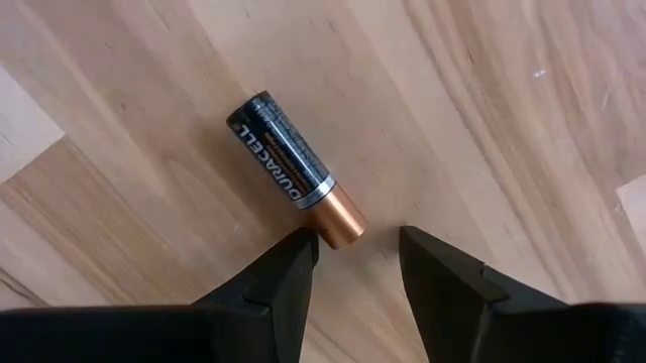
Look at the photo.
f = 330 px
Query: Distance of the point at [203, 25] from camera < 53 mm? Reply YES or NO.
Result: NO
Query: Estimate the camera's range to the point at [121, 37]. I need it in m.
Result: Looks like 0.089 m.
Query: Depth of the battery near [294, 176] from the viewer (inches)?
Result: It's roughly 3.5 in from the lens.
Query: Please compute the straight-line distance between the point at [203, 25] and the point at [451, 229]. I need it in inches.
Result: That's roughly 3.9 in.
